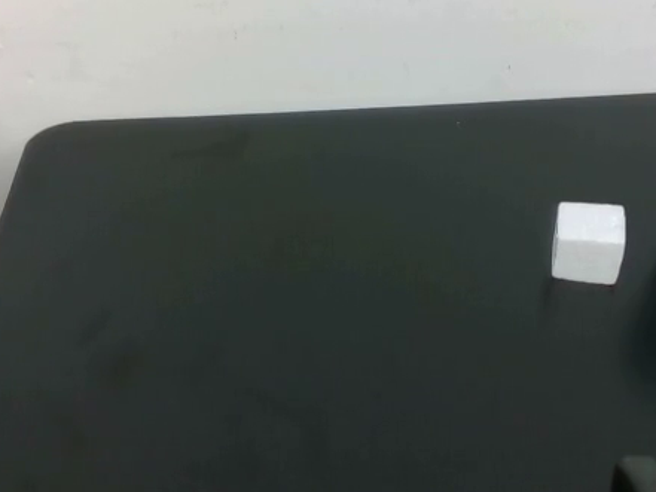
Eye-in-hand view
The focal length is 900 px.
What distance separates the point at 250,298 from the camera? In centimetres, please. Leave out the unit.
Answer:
48.5
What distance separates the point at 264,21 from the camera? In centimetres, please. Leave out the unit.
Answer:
62.5
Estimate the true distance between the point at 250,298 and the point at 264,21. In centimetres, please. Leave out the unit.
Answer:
22.8
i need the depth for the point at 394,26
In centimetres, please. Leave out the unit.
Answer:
62.7
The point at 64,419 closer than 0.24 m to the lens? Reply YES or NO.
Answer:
NO
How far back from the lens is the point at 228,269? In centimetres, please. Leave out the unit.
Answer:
50.6
